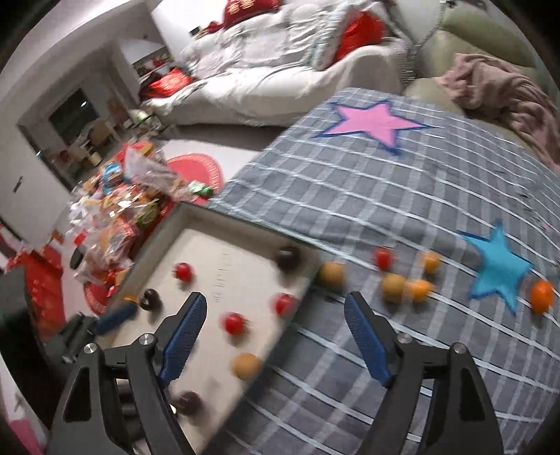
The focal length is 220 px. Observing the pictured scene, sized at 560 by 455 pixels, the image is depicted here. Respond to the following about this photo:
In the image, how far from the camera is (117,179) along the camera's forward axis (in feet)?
2.145

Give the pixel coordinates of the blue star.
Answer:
[497, 266]

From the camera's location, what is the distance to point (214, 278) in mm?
233

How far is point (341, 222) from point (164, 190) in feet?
1.946

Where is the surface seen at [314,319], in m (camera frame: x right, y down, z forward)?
(0.036, 0.073, 0.185)

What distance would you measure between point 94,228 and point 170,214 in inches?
19.64

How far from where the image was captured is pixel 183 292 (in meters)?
0.233

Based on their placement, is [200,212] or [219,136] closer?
[200,212]

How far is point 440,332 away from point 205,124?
7.720ft

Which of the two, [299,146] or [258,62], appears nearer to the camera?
[299,146]

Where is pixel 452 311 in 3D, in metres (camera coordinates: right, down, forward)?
(0.169, 0.069, 0.143)

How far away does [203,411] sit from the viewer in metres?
0.152

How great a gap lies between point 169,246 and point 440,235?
1.118 ft

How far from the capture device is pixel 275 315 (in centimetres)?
19.4

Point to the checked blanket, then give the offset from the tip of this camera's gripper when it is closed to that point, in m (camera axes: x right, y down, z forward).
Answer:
(350, 196), offset (0.093, -0.089, 0.122)

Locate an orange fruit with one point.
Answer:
(541,296)

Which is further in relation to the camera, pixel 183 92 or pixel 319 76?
pixel 183 92

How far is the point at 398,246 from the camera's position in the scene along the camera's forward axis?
0.197 metres

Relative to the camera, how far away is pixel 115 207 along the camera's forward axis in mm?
536

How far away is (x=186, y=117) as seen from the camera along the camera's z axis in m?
1.714
